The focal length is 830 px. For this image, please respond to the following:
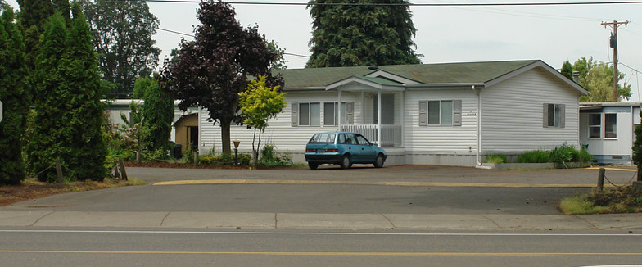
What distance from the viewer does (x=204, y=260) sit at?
9700 millimetres

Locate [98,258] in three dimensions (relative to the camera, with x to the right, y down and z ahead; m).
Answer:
(-2.61, 1.47, 9.87)

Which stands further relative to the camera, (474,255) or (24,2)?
(24,2)

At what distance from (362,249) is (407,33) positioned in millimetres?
47582

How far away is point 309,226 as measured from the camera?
14.3 metres

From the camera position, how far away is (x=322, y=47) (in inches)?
2235

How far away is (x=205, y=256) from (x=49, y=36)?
13.6 meters

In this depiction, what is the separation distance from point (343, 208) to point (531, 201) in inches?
172

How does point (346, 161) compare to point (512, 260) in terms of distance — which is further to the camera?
point (346, 161)

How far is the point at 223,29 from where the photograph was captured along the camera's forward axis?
117 ft

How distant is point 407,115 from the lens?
36.6 meters

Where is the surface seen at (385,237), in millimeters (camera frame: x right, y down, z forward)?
(983, 1591, 12595)

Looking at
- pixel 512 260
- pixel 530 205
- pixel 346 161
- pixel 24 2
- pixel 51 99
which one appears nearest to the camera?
pixel 512 260

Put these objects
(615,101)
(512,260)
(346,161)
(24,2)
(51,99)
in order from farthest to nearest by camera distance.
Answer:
(24,2)
(615,101)
(346,161)
(51,99)
(512,260)

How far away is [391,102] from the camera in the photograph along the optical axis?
37.6m

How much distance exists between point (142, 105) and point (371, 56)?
18161 mm

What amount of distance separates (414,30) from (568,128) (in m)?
20.7

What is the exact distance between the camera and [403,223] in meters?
14.8

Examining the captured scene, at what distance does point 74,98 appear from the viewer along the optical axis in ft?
70.7

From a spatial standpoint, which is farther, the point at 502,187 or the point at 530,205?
the point at 502,187

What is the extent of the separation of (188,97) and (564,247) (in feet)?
85.0

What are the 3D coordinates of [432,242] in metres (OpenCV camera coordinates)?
(1.61, 1.57, 11.83)

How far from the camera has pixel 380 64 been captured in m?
55.2
